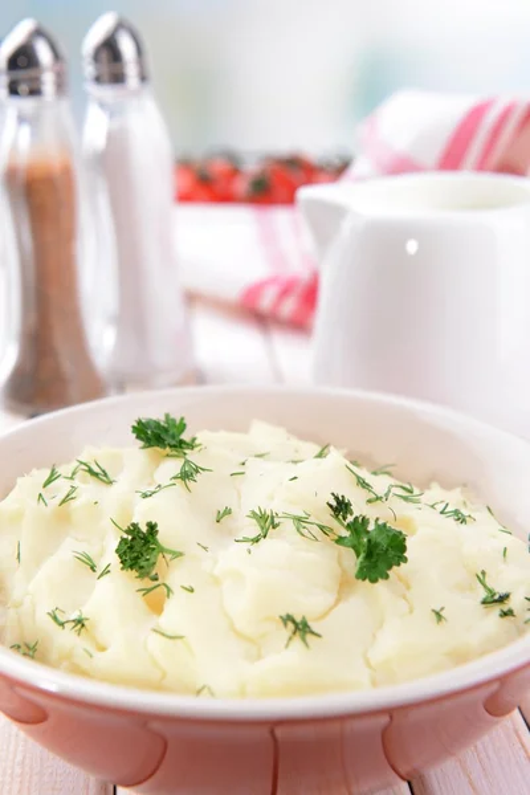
(1) width of the metal shaker cap at [114, 52]? In cm, please. Just the number.
Solution: 2.1
(2) What's the biggest dimension of the parsley sprig at [369, 541]? In cm, please. Just the number.
Solution: 2.2
(3) Compute the real length of the salt shaker at [135, 208]. In cm, please. Just the number.
Solution: 13.6
